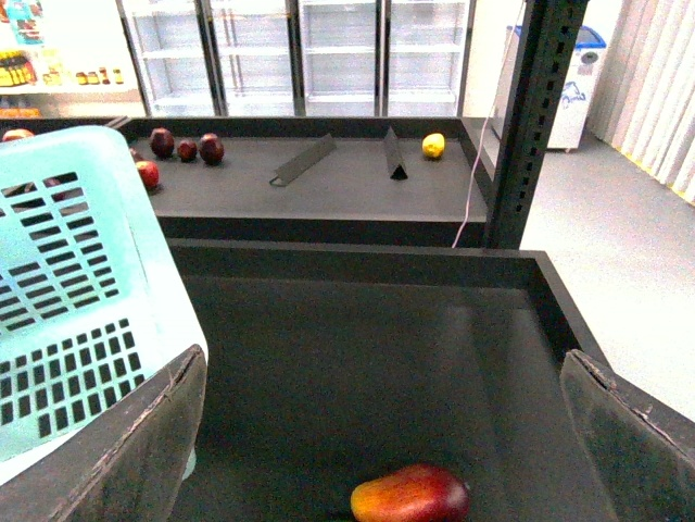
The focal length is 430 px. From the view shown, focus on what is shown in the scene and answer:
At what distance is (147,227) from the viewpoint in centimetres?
28.3

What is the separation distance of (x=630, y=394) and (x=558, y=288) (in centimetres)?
67.6

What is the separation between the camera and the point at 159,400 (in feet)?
0.26

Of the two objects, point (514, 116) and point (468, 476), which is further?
point (514, 116)

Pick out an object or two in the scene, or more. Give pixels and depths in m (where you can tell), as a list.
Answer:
- mango (411, 495): 0.436 m
- black post (532, 120): 0.651 m
- raised dark wall (358, 261)

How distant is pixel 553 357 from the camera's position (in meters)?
0.66

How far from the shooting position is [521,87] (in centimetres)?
65.8

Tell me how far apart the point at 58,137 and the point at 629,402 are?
402 millimetres

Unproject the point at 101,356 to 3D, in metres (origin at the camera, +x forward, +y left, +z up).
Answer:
(0.417, 0.239, -0.087)

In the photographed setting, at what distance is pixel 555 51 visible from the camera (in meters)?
0.60

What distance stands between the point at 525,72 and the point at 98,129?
0.58m

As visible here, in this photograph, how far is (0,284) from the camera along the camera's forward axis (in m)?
0.39

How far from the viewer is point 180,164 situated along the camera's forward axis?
1.31 m

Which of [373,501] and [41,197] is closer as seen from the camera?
[41,197]

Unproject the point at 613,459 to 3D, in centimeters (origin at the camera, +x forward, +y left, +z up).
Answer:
(8.3, -5.1, -3.7)

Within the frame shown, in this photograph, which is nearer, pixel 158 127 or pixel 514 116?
pixel 514 116

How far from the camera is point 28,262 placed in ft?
1.27
